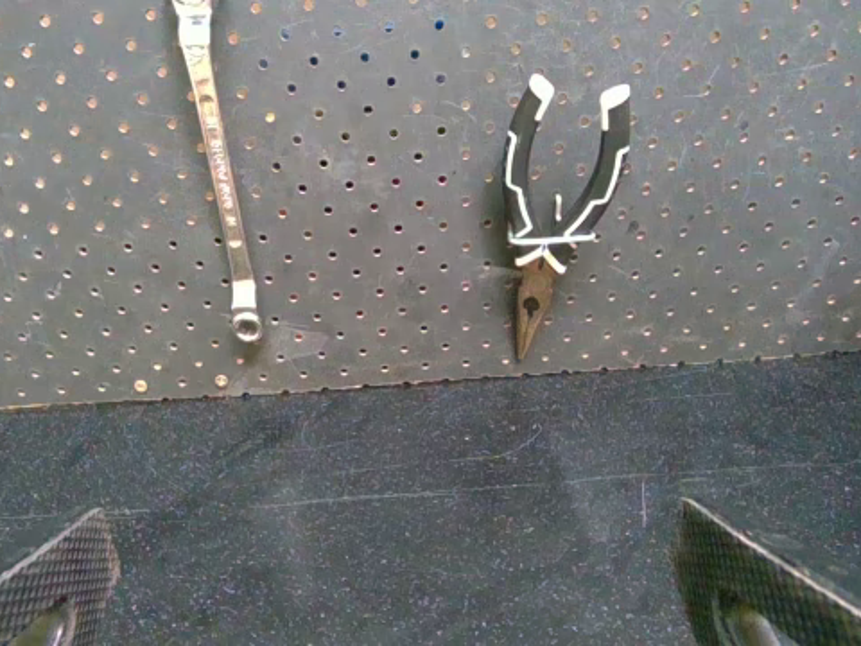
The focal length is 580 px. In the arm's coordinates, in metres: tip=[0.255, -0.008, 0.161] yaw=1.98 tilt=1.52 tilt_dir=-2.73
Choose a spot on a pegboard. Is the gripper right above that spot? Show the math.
Pegboard: at (22, 261)
Going straight down, the gripper lands: below the picture
Gap right in the picture: about -0.223 m
Gap up in the picture: about 0.230 m
Picture right, in the arm's axes = (cos(yaw), sin(yaw)) = (cos(1.98), sin(1.98)) = (-0.398, 0.917)
Picture up, in the arm's axes = (-sin(yaw), cos(yaw)) = (-0.917, -0.398)
Move = gap right * picture right + gap up * picture up = -0.223 * (-0.398, 0.917) + 0.230 * (-0.917, -0.398) = (-0.122, -0.296) m
Goal = tip + move = (0.255, -0.008) + (-0.122, -0.296) = (0.133, -0.304) m
Length of the move = sqrt((-0.122)^2 + (-0.296)^2) = 0.320 m
Lined up (within 0.02 m)? 0.320 >= 0.02, so no
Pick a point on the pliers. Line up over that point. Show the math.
Pliers: at (540, 239)
Going straight down, the gripper lands: below the picture
Gap right in the picture: about 0.071 m
Gap up in the picture: about 0.226 m
Picture right, in the arm's axes = (cos(yaw), sin(yaw)) = (cos(1.98), sin(1.98)) = (-0.398, 0.917)
Picture up, in the arm's axes = (-sin(yaw), cos(yaw)) = (-0.917, -0.398)
Move = gap right * picture right + gap up * picture up = 0.071 * (-0.398, 0.917) + 0.226 * (-0.917, -0.398) = (-0.236, -0.025) m
Goal = tip + move = (0.255, -0.008) + (-0.236, -0.025) = (0.019, -0.033) m
Length of the move = sqrt((-0.236)^2 + (-0.025)^2) = 0.237 m
Already lined up (within 0.02 m)? 0.237 >= 0.02, so no
